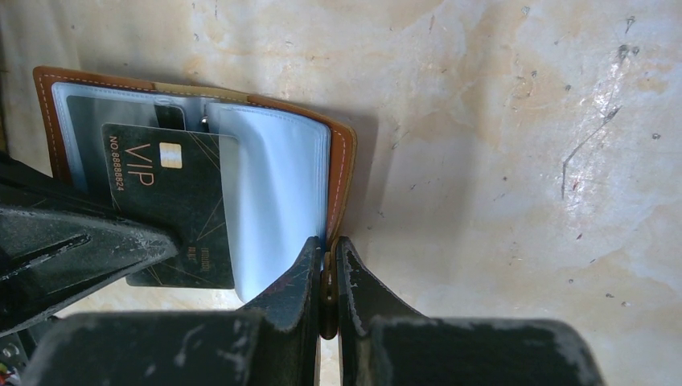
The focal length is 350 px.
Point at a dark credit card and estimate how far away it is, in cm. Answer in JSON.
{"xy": [164, 161], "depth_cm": 15.2}
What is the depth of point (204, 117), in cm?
14.8
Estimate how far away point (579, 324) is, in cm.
12.9
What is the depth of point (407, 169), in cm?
13.3
